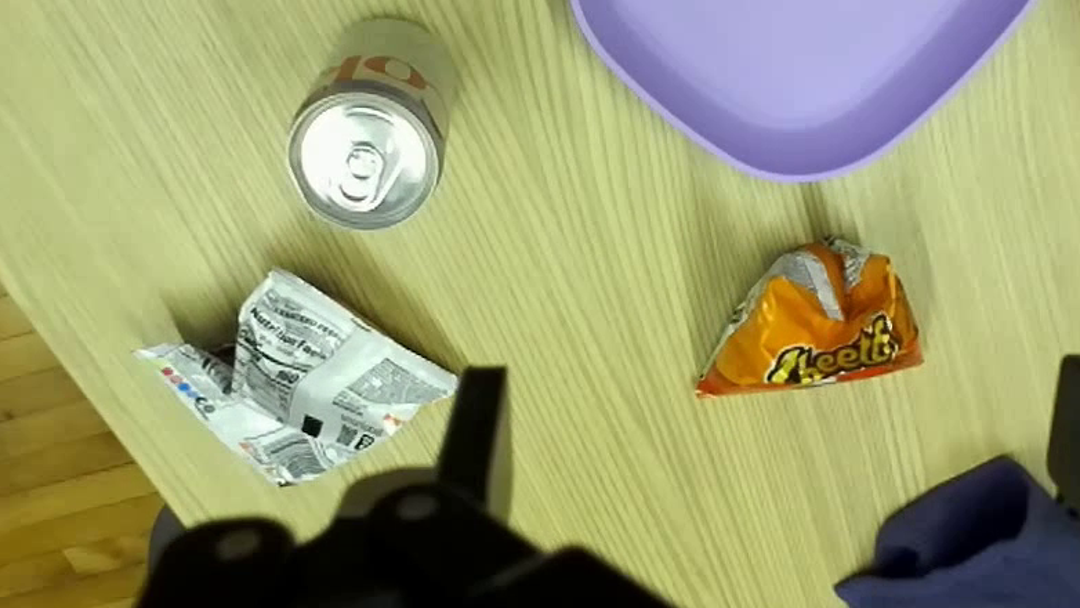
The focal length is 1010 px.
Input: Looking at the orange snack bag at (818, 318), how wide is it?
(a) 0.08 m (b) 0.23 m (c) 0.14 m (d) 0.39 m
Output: (a)
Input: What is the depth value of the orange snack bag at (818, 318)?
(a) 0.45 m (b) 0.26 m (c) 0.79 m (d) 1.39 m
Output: (a)
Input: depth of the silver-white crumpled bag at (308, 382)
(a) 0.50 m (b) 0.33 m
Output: (a)
